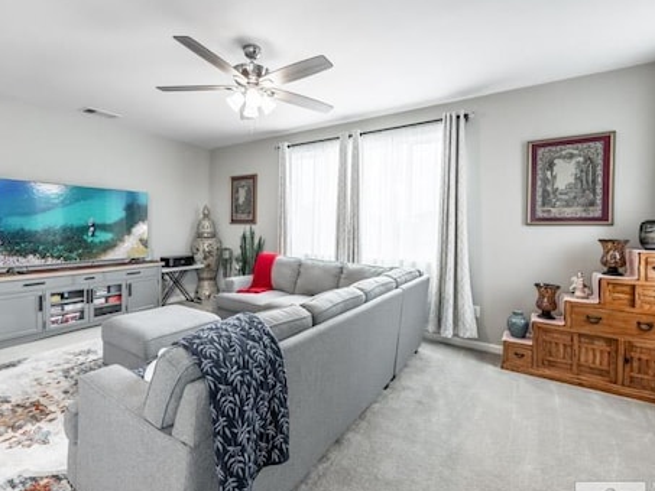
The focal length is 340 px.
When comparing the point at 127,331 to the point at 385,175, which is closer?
the point at 127,331

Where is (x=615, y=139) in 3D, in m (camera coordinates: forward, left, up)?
(2.93, -2.40, 0.90)

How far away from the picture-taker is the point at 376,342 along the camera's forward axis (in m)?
2.36

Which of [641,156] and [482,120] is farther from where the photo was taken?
[482,120]

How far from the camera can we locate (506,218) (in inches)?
135

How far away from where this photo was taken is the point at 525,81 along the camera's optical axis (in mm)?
3142

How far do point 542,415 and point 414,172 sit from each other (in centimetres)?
249

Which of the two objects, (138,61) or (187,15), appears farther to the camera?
(138,61)

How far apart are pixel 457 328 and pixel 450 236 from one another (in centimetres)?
96

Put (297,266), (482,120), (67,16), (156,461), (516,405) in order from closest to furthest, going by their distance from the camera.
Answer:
(156,461) < (67,16) < (516,405) < (482,120) < (297,266)

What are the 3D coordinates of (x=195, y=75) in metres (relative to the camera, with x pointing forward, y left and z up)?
(2.96, 1.20, 1.55)

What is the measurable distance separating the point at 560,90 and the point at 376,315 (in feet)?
8.91

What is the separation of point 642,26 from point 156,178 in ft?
17.7

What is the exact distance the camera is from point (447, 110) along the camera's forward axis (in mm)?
3674

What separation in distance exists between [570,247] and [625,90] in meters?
1.37

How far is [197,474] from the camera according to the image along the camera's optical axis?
1.08 metres

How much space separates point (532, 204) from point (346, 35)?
2.30 m

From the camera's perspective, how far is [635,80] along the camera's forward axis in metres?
2.84

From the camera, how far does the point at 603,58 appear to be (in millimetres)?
2710

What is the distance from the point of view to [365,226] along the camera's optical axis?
166 inches

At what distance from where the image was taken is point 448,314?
3593 millimetres

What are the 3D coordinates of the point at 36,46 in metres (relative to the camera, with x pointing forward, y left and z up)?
(2.42, 2.22, 1.52)

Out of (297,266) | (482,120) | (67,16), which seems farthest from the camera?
(297,266)
